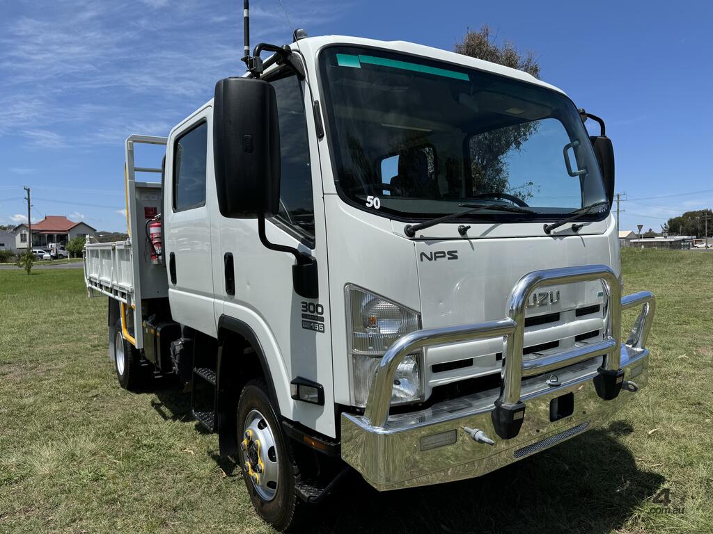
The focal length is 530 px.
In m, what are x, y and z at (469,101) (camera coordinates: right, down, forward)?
(0.60, -0.87, 2.79)

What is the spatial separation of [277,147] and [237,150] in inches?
7.3

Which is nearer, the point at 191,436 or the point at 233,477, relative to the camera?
the point at 233,477

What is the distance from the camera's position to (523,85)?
10.0ft

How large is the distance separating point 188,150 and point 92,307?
11.3m

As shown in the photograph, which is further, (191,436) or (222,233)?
(191,436)

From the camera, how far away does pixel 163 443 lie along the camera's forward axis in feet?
14.1

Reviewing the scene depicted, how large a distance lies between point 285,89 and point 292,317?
3.63 ft

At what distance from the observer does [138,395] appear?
566 centimetres

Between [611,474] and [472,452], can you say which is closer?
[472,452]

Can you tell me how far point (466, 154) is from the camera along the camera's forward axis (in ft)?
8.90

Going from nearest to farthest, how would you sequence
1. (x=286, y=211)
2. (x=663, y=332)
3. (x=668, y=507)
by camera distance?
(x=286, y=211), (x=668, y=507), (x=663, y=332)

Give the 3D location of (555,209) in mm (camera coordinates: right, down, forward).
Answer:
(1092, -314, 2893)

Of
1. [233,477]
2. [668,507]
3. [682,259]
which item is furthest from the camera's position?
[682,259]

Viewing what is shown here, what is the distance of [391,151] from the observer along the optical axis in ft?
7.91

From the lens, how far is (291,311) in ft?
8.26

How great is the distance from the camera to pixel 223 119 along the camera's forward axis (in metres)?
2.05

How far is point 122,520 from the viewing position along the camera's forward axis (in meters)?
3.15

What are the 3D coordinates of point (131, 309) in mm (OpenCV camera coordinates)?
(-2214, 421, 5195)

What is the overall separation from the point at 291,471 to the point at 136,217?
3068 millimetres

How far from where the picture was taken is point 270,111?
2.12m

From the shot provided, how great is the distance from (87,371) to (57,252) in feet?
247

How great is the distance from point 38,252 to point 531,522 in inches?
3131
